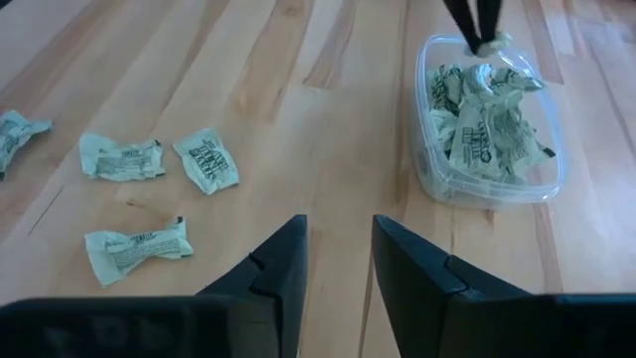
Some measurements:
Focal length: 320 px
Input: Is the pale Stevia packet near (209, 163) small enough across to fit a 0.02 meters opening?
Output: No.
